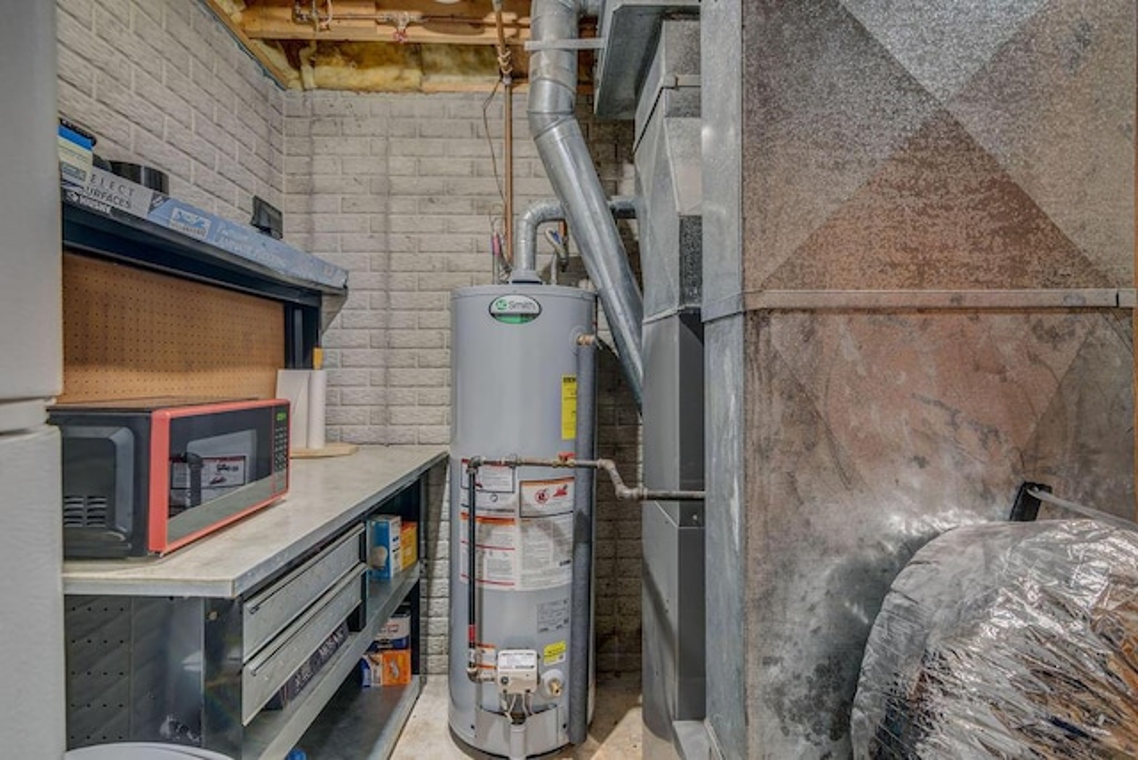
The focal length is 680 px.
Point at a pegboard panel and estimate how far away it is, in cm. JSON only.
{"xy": [164, 335], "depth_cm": 188.6}
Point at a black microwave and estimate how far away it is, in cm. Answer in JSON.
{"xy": [166, 470], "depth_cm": 129.2}
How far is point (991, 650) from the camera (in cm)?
101.2
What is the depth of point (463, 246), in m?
2.658
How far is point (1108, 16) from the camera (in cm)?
127.3
